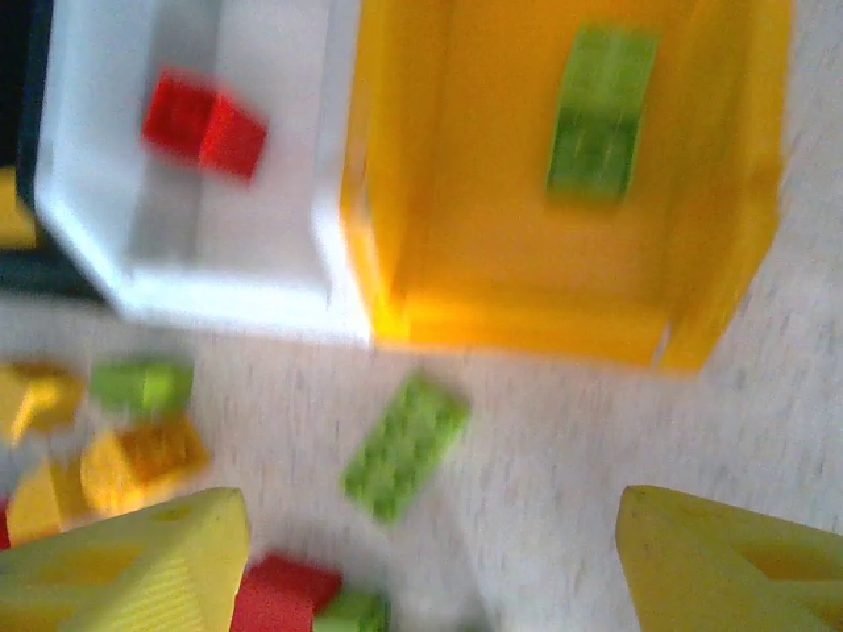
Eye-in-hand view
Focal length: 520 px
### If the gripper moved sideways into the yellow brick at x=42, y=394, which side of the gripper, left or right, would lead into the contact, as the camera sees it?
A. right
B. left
B

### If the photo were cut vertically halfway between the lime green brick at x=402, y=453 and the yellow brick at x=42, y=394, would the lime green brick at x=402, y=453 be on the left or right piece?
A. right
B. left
A

